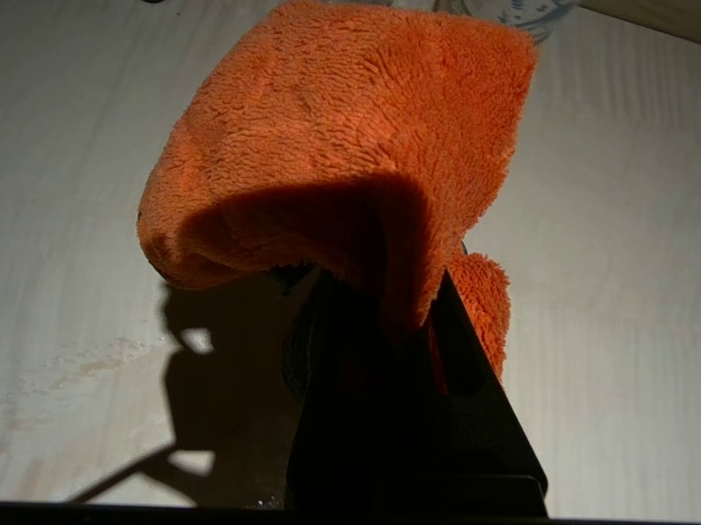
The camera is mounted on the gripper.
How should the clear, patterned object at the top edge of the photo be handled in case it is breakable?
Gently, without knocking or squeezing it.
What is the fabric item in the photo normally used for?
It is normally used for wiping, drying or dusting surfaces.
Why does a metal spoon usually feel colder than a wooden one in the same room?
Metal conducts heat away from your hand faster than wood does.
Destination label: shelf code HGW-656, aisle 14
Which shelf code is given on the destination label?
HGW-656
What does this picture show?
A dark gripper holds a fluffy orange cloth over a pale surface, casting a strong shadow.
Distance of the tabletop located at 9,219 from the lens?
~0.241 m
